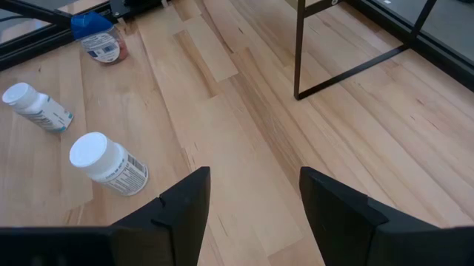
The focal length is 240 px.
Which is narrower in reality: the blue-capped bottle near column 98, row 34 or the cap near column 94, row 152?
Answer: The cap
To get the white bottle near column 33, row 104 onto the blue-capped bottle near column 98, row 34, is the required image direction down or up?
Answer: Up
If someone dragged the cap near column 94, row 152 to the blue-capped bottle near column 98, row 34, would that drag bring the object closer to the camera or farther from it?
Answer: Farther
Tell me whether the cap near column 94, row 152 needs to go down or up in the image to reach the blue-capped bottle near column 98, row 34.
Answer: Up
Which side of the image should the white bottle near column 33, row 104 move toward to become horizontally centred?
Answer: Right
